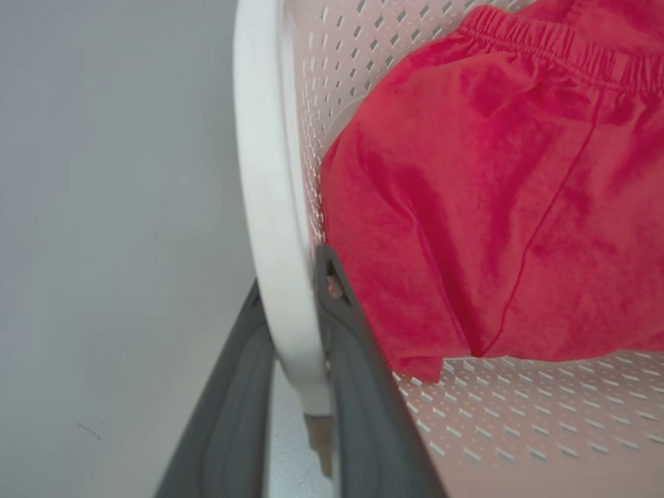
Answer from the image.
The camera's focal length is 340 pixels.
The distance of the white side handle at <263, 139> from the red cloth at <526, 194> is about 0.148 metres.
Comparing the point at <545, 237> and the white side handle at <263, 139>, the smaller distance from the camera belongs to the white side handle at <263, 139>.
The red cloth at <526, 194> lies at roughly 0.171 metres from the camera.
The z-distance from the camera to the point at <397, 269> is 0.170 metres.
From the look of it, the point at <366, 137> is 0.171 metres from the camera.
